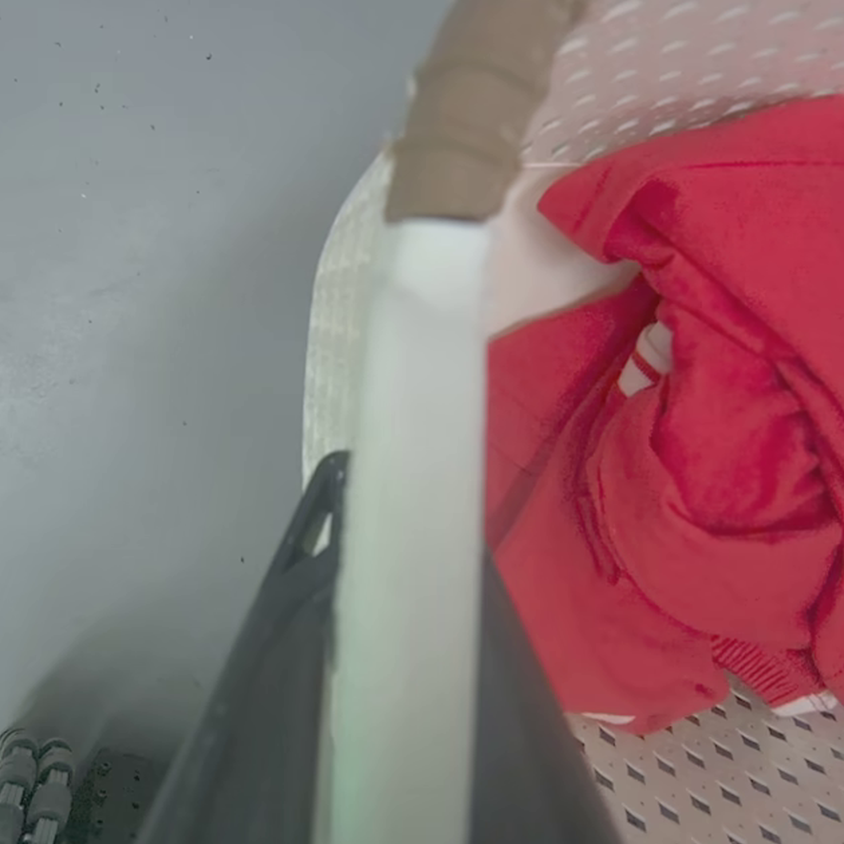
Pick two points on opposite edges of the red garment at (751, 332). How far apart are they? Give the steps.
Physical size ≈ 19.4 cm
Edge pixels: (748, 683), (754, 114)
Apparent size = √((754 - 748)² + (683 - 114)²) = 569 px
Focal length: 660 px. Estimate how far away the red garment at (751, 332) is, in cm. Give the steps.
Depth = focal length × physical size / apparent size = 660 × 19.4 / 569 = 22.5 cm
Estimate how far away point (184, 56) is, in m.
0.39
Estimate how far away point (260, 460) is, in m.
0.38
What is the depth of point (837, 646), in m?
0.22
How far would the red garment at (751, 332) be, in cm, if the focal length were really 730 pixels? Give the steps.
Depth = focal length × physical size / apparent size = 730 × 19.4 / 569 = 24.9 cm
